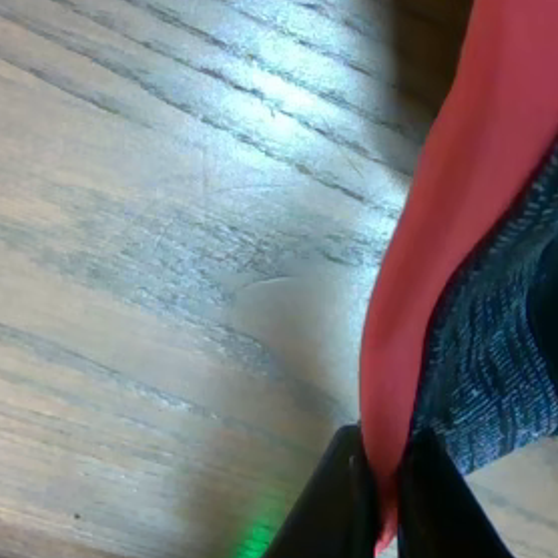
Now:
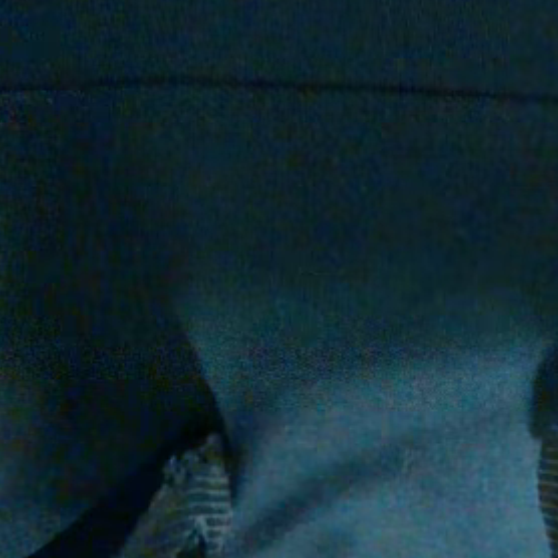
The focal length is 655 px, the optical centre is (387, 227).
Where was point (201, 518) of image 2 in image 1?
on the gripper
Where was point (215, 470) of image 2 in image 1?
on the gripper
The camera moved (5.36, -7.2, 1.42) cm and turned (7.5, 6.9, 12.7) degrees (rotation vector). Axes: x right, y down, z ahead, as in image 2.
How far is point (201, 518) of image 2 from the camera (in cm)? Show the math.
In image 1: it moves with the camera, so can't triangulate
Depth: about 8.3 cm
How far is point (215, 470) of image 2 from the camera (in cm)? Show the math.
In image 1: it moves with the camera, so can't triangulate
Depth: about 9.0 cm
